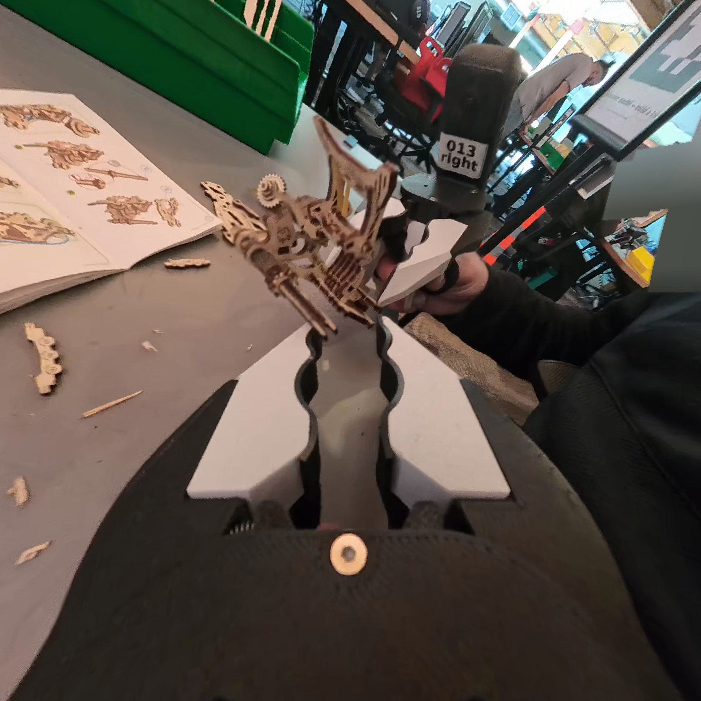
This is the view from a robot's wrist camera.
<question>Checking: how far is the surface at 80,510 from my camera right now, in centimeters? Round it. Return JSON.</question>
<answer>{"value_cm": 13}</answer>
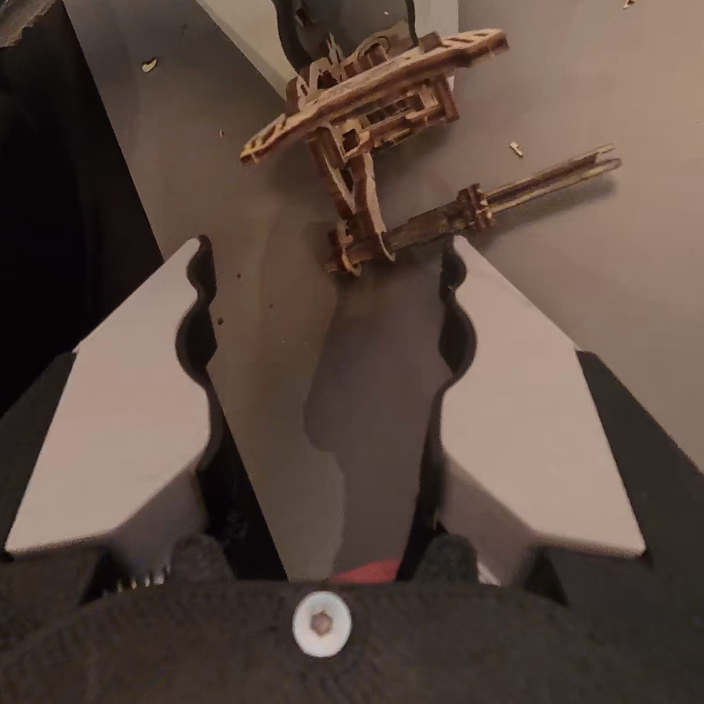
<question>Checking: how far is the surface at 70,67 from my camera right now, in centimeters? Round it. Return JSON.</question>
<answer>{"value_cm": 28}</answer>
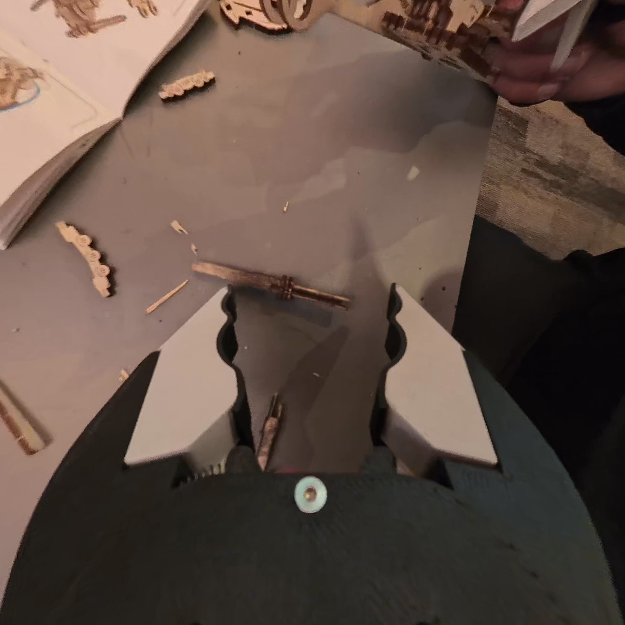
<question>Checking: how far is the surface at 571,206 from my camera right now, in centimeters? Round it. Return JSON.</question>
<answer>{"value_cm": 113}</answer>
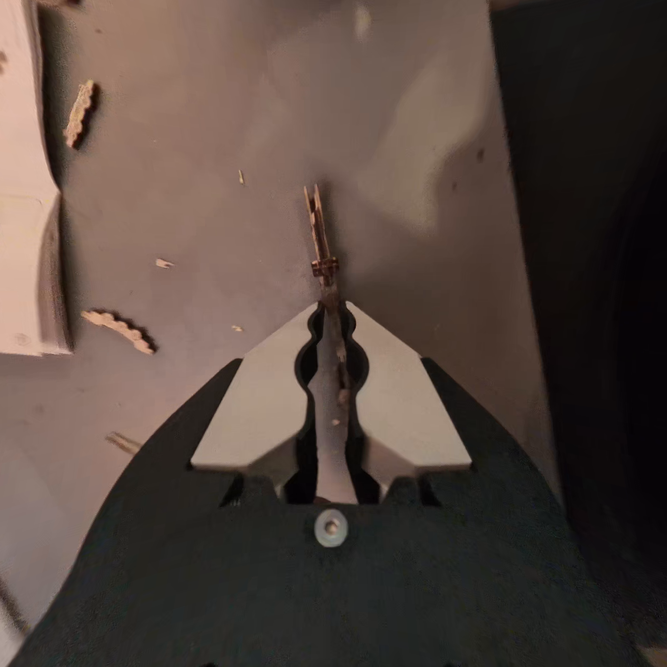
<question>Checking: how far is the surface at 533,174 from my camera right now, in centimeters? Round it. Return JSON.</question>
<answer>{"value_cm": 14}</answer>
